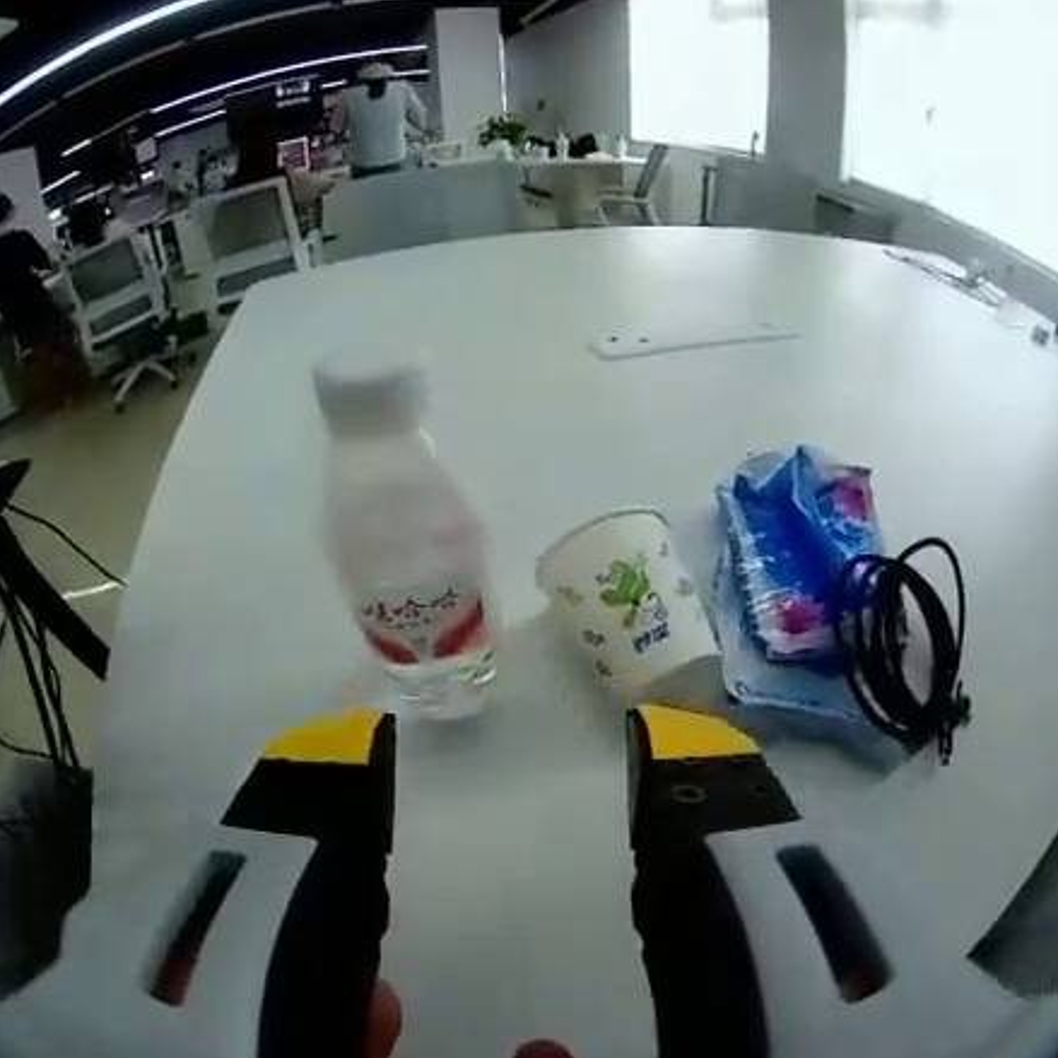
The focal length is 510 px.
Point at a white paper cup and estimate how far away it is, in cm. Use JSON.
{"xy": [618, 582], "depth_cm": 21.8}
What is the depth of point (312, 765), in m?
0.08
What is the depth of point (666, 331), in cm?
56.1
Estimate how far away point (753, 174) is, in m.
1.78
